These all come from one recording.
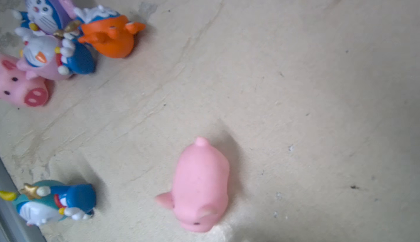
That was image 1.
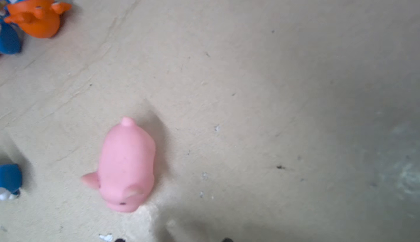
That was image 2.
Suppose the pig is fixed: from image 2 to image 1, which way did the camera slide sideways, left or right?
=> left
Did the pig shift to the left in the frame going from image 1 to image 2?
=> yes
